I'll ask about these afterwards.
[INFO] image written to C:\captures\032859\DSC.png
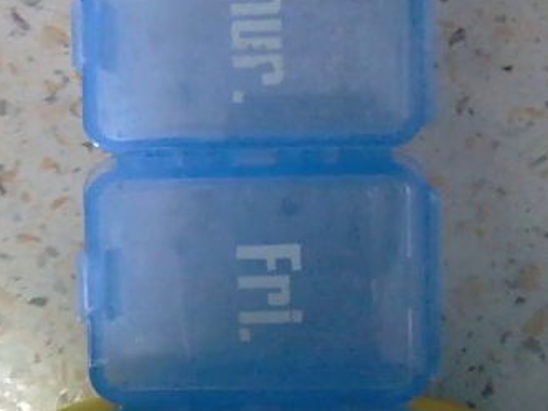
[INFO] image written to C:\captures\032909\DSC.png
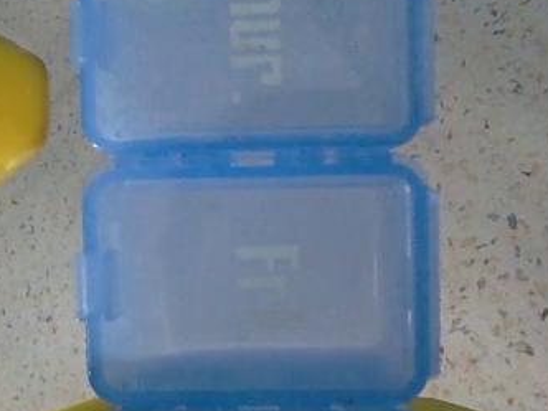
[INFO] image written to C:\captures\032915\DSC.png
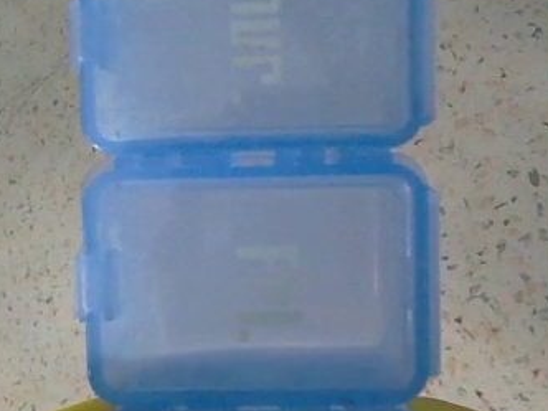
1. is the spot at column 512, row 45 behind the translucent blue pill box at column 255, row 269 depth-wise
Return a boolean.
true
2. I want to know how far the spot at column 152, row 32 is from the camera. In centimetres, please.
7 centimetres
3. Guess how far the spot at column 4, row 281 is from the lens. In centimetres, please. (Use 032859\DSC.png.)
10 centimetres
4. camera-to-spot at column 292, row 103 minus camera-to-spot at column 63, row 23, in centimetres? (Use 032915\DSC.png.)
-25 centimetres
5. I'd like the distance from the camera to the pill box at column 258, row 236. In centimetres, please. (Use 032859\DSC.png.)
7 centimetres
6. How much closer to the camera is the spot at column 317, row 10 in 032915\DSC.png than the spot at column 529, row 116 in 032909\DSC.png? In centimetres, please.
14 centimetres
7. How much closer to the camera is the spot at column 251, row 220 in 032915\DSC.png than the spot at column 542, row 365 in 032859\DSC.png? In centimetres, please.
3 centimetres
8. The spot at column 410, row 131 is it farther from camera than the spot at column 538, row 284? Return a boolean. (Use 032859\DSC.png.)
false
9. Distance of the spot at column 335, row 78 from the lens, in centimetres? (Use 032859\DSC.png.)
7 centimetres
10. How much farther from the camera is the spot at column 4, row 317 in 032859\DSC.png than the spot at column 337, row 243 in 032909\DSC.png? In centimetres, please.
3 centimetres
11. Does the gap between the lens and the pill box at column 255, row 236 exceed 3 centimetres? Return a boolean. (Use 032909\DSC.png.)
true
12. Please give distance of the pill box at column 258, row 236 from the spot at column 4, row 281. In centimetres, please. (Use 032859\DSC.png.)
5 centimetres
